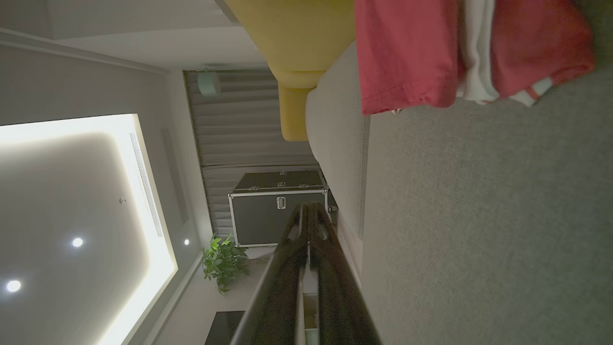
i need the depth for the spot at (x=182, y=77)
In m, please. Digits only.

3.32

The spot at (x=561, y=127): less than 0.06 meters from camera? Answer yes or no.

no

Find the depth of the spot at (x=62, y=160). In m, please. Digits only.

1.94

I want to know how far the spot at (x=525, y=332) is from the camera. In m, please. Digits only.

0.12

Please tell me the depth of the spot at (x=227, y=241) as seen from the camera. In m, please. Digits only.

3.55

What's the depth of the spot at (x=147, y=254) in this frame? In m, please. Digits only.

2.89

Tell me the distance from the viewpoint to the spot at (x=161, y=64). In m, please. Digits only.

2.83

